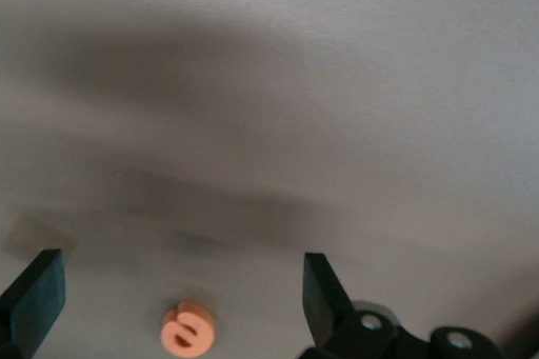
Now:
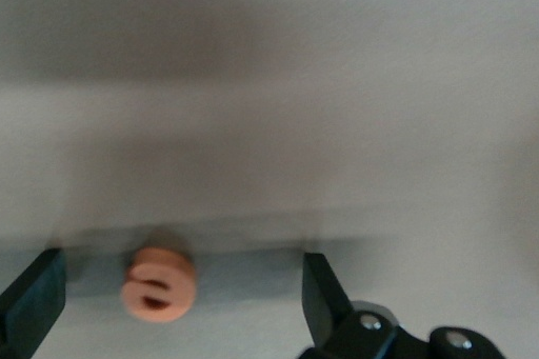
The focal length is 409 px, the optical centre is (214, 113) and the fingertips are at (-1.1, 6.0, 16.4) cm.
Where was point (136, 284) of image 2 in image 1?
[176, 324]
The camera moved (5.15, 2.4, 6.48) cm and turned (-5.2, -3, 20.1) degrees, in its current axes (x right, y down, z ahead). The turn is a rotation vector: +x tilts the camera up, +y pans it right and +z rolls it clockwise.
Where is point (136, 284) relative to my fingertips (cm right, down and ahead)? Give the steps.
In image 1: (176, 324)
Lens distortion: small
Without the rotation = (176, 324) rotated by (5.2, 3, -20.1) degrees = (264, 276)
Disparity in x = 264 − 136 = 128 px
Pixels from centre = 264 − 214 = 50 px
Depth = (focal length × move right − pixels from centre × move ahead) ÷ disparity = (409 × 5.15 − 50 × 6.48) ÷ 128 = (2106.35 − 324) ÷ 128 = 1782.35 ÷ 128 = 13.9 cm
Right of the camera = (x − centre x) × depth ÷ focal length = (136 − 214) × 13.9 ÷ 409 = -2.7 cm
Down from the camera = (y − centre y) × depth ÷ focal length = (284 − 113) × 13.9 ÷ 409 = 5.8 cm
Offset = (right, down, depth) − fingertips = (-2.7, 5.8, 13.9) − (-1.1, 6.0, 16.4) = (-1.6, -0.2, -2.5) cm
Between the fingers? yes
